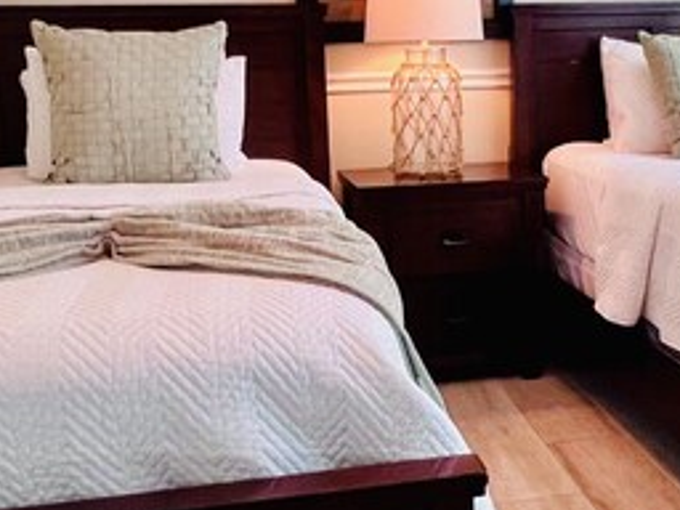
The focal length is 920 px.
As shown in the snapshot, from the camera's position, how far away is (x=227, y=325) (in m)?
1.32

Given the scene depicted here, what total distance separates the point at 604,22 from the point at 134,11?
1622 millimetres

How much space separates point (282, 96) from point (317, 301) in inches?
74.4

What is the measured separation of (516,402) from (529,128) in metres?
1.00

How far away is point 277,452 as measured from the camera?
131 centimetres

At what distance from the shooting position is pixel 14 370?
4.18ft

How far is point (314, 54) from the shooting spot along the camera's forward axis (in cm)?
315

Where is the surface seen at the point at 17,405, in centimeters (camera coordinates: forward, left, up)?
(127, 41, -19)

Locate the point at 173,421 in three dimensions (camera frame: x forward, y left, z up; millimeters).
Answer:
(1278, 216, -222)

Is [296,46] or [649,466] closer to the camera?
[649,466]

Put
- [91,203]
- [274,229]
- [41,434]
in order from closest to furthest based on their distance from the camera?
[41,434] → [274,229] → [91,203]

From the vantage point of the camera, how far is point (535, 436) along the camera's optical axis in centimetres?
263

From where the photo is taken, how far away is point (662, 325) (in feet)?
7.42

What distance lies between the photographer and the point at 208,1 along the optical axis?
3204 millimetres

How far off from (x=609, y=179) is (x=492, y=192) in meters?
0.41

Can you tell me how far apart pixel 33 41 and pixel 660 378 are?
215 cm

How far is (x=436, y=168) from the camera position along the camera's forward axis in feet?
10.2

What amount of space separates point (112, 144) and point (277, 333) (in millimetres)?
1403

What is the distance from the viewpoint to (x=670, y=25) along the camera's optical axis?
3.28m

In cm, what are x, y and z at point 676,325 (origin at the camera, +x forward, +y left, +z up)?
(218, -83, -17)

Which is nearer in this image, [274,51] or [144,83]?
[144,83]

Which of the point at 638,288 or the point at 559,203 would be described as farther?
the point at 559,203

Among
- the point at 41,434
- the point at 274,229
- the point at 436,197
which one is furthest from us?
the point at 436,197
